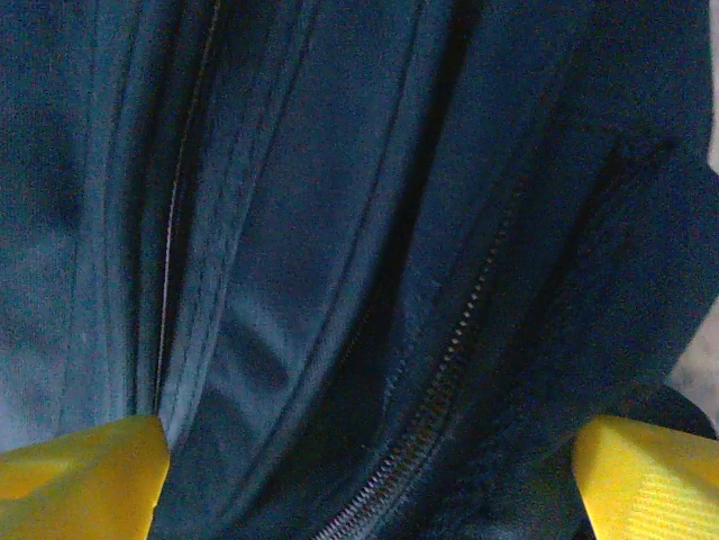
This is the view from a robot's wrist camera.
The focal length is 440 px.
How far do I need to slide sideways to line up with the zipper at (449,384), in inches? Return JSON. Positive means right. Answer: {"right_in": 0.7}
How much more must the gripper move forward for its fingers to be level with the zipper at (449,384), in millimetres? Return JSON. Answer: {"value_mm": 6}
